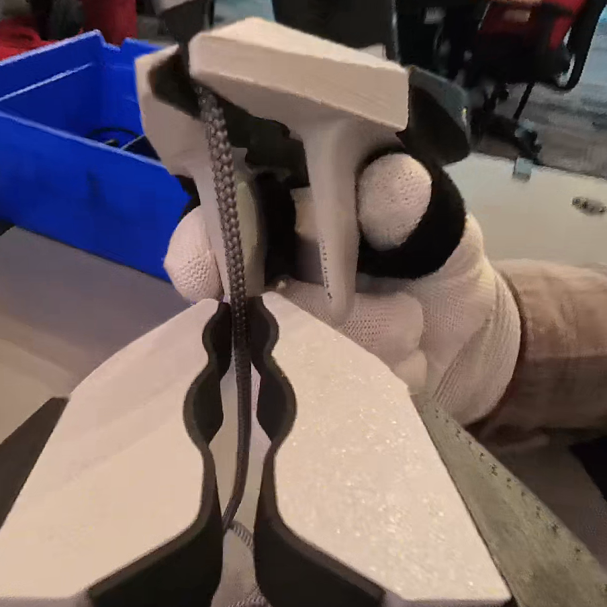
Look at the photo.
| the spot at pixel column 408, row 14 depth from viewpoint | 168.8 centimeters. |
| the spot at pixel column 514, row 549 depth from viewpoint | 7.0 centimeters. |
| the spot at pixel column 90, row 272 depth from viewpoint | 40.4 centimeters. |
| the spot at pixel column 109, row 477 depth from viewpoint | 7.3 centimeters. |
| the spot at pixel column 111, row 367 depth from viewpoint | 9.7 centimeters. |
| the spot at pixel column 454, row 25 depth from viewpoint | 222.2 centimeters. |
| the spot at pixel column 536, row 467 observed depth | 33.5 centimeters. |
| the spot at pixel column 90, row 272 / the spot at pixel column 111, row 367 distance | 33.7 centimeters. |
